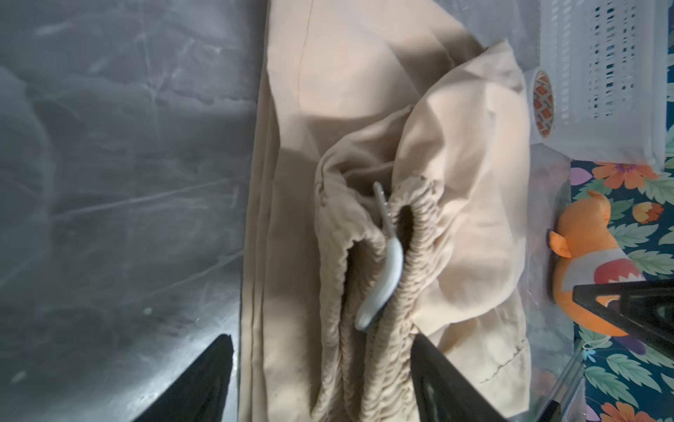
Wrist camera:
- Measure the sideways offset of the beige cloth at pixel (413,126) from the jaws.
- right: 4.6 centimeters
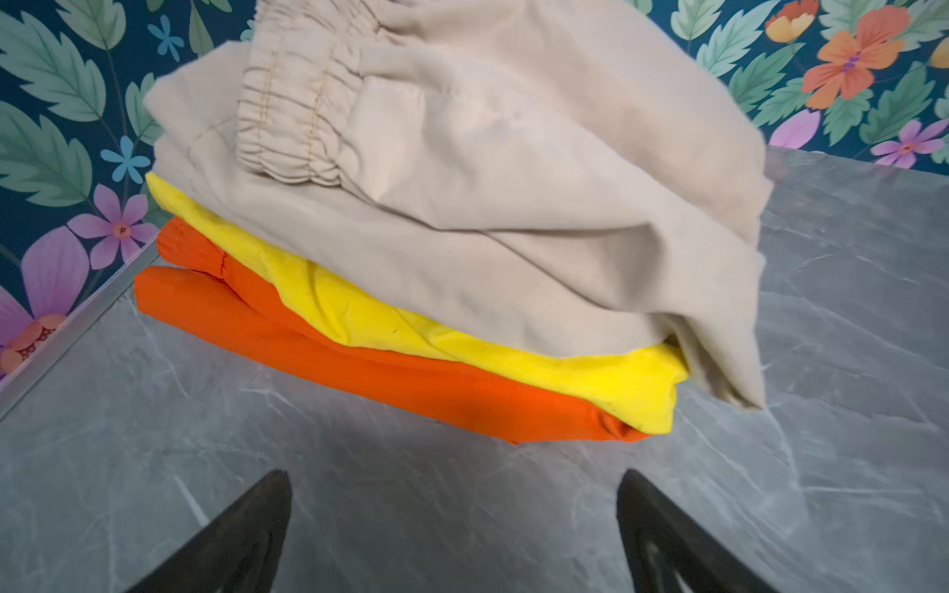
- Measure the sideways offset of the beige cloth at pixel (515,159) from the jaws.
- right: 2.2 centimeters
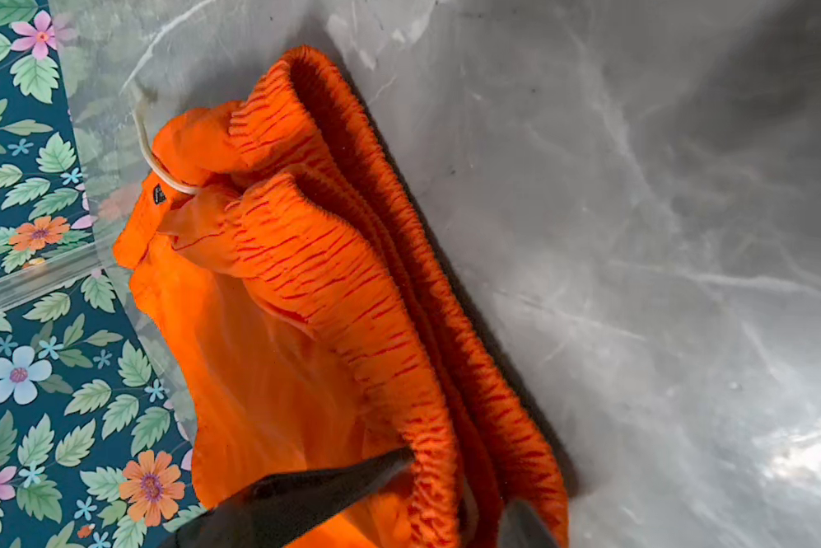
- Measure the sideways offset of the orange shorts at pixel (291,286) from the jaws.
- left: 2.4 centimeters
